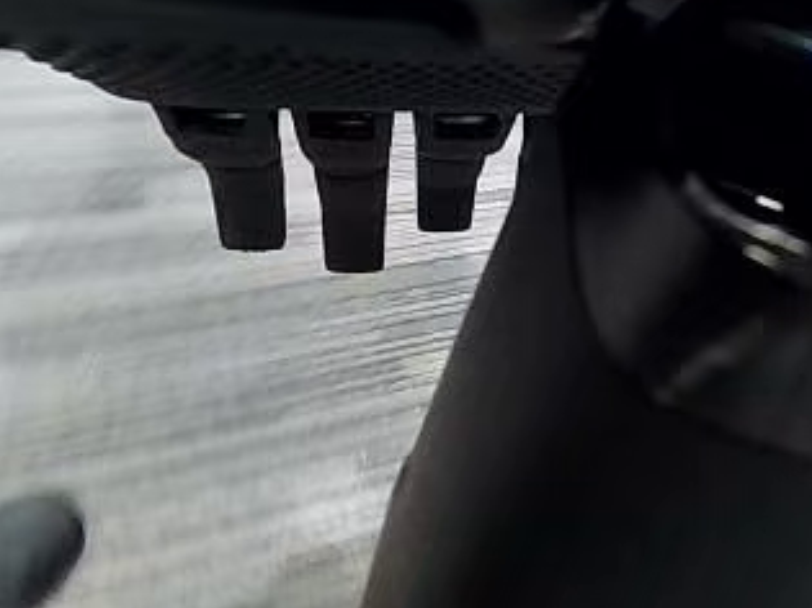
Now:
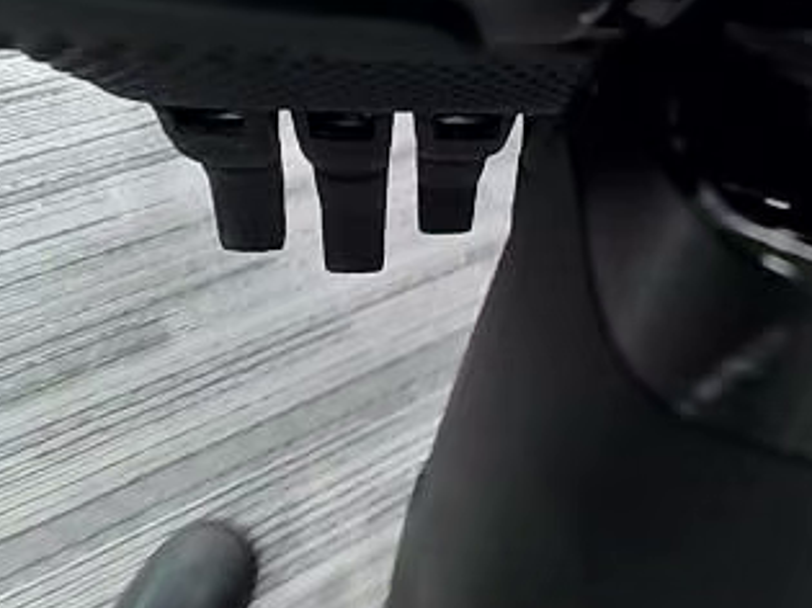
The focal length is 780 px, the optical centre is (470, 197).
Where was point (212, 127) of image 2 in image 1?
on the gripper
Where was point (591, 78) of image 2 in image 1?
on the gripper
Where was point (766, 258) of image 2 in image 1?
on the gripper
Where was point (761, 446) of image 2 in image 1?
on the gripper
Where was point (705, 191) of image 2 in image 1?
on the gripper
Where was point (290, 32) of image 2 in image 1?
on the gripper
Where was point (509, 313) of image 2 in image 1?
on the gripper
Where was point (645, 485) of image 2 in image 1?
on the gripper
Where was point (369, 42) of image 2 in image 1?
on the gripper
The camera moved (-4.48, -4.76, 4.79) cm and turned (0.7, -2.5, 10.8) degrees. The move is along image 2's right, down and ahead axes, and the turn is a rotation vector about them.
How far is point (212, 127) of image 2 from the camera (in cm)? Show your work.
In image 1: it moves with the camera, so can't triangulate
Depth ≈ 11.1 cm
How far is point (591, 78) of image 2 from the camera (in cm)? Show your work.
In image 1: it moves with the camera, so can't triangulate
Depth ≈ 6.6 cm
